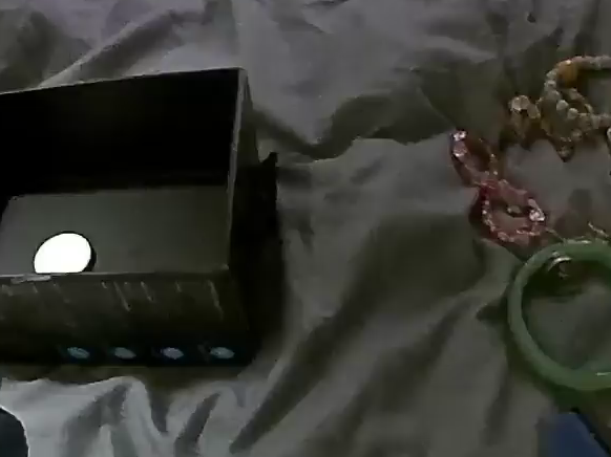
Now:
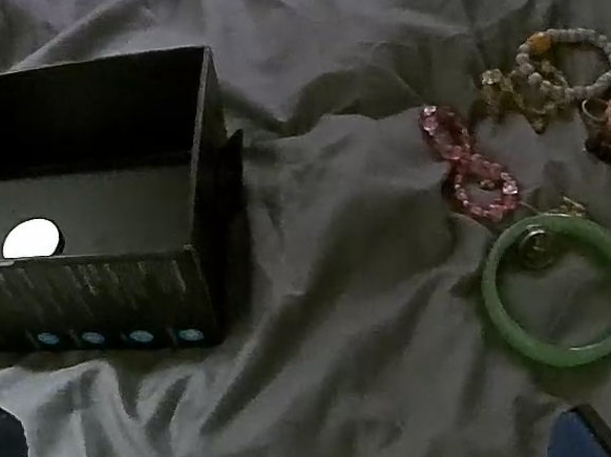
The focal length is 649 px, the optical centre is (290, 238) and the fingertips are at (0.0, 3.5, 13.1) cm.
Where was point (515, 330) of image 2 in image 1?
[539, 355]
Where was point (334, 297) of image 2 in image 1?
[364, 318]
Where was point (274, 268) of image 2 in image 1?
[306, 289]
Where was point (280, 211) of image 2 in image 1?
[312, 233]
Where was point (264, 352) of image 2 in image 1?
[294, 372]
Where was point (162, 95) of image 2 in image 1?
[196, 115]
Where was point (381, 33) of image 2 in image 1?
[413, 57]
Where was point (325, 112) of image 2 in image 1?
[357, 136]
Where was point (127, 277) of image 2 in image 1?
[162, 295]
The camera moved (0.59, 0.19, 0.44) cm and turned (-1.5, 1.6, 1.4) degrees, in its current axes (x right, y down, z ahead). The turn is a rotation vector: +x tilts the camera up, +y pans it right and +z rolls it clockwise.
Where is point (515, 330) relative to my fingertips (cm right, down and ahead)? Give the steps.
Same point in image 1: (539, 355)
Lens distortion: too large to triangulate
Depth ~ 25.5 cm
Right of the camera ~ 9.3 cm
Down from the camera ~ 3.8 cm
Offset = (right, down, depth) - fingertips = (9.3, 3.8, 25.5) - (0.0, 3.5, 13.1) = (9.3, 0.3, 12.4) cm
Between the fingers? no
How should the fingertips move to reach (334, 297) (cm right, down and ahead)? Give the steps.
Same point in image 1: (364, 318)
Lens distortion: too large to triangulate
Depth ~ 26.2 cm
Right of the camera = (x - centre x) * depth / focal length = (334 - 290) * 26.2 / 649 = 1.8 cm
Down from the camera = (y - centre y) * depth / focal length = (297 - 238) * 26.2 / 649 = 2.4 cm
Offset = (right, down, depth) - fingertips = (1.8, 2.4, 26.2) - (0.0, 3.5, 13.1) = (1.8, -1.1, 13.1) cm
Between the fingers? no
